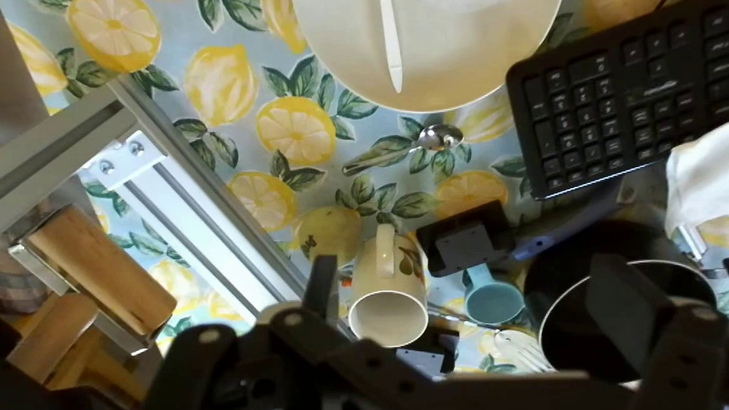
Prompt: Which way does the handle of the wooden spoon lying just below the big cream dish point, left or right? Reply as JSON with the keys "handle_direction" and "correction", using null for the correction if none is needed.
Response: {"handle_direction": "left", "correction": "The spoon below the dish is shiny metal, not wooden."}

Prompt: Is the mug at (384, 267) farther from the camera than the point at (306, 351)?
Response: Yes

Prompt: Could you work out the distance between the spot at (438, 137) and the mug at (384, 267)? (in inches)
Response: Close to 5.4 inches.

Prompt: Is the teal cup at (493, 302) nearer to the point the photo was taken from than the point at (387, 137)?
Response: No

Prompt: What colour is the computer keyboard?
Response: Black

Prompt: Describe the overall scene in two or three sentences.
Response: A camera looks down on a cluttered table with a fruit-and-leaf patterned covering. On it are a large cream dish, a keyboard, a metal spoon, mugs and a dark round container. A metal frame crosses the left side, and dark gripper parts fill the bottom edge.

